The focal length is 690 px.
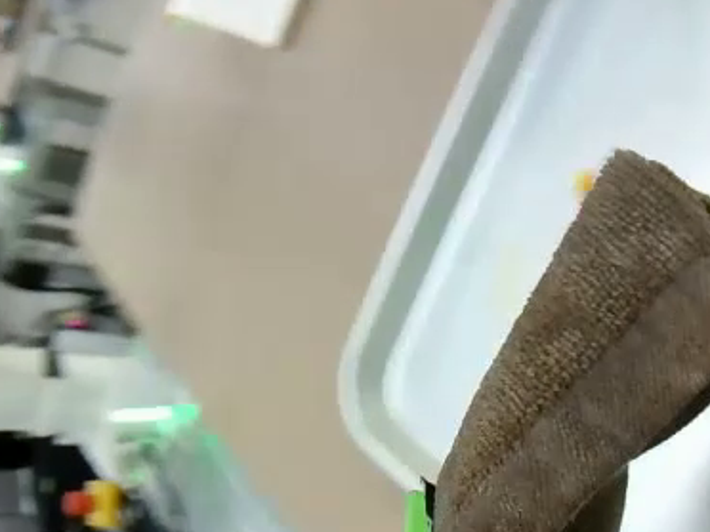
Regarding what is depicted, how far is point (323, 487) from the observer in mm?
472

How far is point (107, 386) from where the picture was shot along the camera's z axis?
911 millimetres

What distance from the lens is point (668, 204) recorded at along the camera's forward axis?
0.327ft

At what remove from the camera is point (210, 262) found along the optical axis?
2.139ft

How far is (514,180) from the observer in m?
0.39

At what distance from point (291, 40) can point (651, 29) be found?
364mm

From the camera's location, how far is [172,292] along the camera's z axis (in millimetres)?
704

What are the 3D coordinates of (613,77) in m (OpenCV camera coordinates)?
(0.136, -0.104, 0.349)

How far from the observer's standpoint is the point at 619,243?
0.10 metres

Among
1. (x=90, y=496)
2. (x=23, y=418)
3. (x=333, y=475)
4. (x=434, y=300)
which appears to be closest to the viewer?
(x=434, y=300)

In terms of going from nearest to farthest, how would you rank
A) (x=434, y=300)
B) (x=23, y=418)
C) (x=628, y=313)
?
(x=628, y=313) → (x=434, y=300) → (x=23, y=418)

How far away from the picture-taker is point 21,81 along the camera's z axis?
7.038 ft

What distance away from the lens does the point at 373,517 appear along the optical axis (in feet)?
1.41

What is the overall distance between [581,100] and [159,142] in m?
0.58

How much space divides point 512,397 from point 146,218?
0.75 metres

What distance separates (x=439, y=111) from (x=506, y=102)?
0.06 meters

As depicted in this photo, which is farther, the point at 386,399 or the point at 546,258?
the point at 386,399

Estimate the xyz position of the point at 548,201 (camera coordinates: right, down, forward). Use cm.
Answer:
(10.4, -3.6, 36.7)

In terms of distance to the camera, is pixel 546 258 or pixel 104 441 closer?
pixel 546 258

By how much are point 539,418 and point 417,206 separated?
0.31 metres

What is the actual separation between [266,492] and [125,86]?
0.68 meters

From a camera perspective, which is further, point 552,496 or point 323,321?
point 323,321

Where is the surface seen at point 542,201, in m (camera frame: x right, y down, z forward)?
(0.102, -0.036, 0.370)
